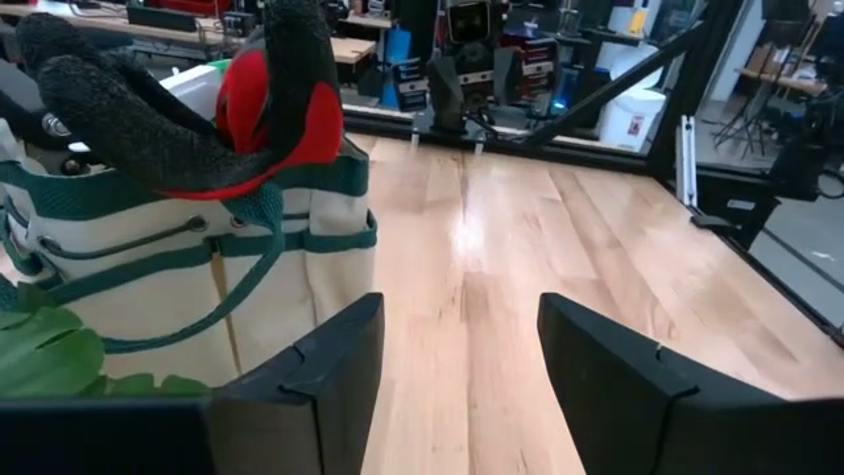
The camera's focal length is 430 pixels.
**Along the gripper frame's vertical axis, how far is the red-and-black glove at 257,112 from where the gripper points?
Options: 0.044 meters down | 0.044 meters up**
0.044 meters up

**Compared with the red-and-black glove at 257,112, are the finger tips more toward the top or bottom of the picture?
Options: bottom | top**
bottom

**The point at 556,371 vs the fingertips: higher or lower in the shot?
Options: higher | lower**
lower

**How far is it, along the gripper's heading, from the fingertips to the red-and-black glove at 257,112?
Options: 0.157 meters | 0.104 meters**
0.104 meters

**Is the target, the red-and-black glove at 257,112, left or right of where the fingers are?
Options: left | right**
left

